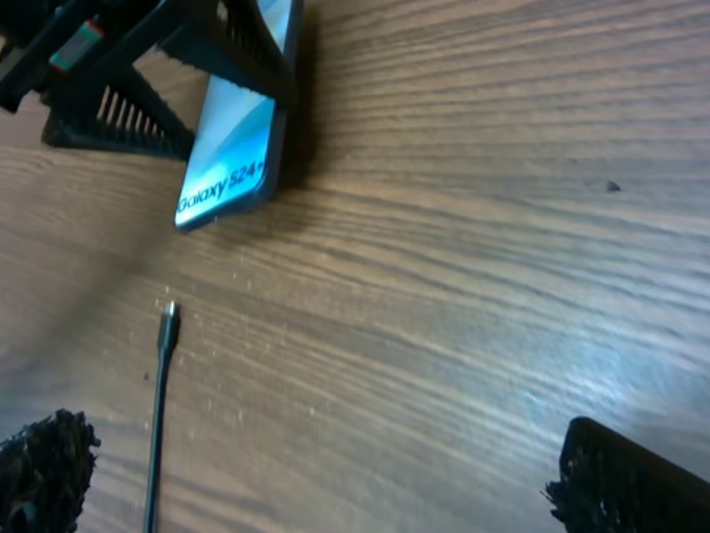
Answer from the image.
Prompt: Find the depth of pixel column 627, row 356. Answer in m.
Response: 0.176

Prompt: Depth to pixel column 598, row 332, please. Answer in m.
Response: 0.183

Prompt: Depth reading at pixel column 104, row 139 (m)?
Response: 0.234

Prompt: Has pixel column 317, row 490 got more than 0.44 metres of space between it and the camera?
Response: no

